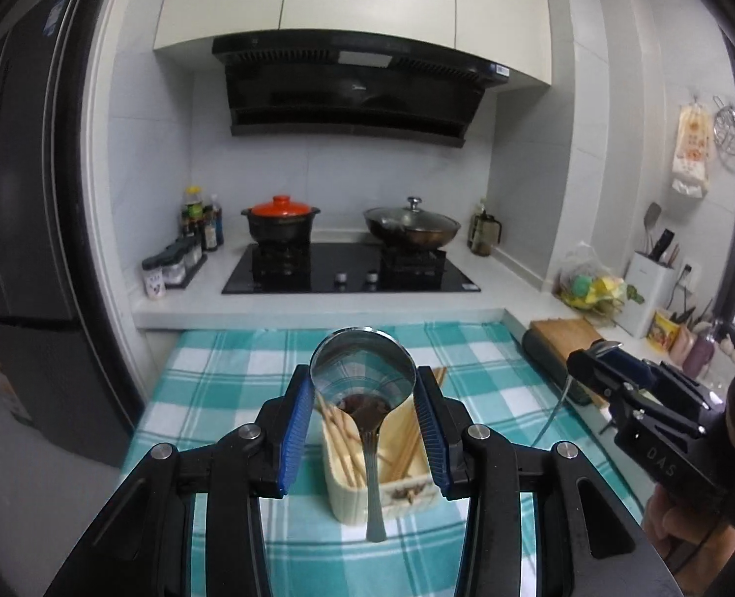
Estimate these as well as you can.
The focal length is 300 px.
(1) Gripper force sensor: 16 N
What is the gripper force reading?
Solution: The gripper force sensor reads 16 N.
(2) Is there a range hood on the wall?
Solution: Yes, there is a black range hood on the wall.
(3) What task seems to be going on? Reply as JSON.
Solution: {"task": "handling metal kitchen utensils with grippers"}
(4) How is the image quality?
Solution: Evenly lit, slightly soft, with wide-angle distortion
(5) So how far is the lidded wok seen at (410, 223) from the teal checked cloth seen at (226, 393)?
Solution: 65.3 cm
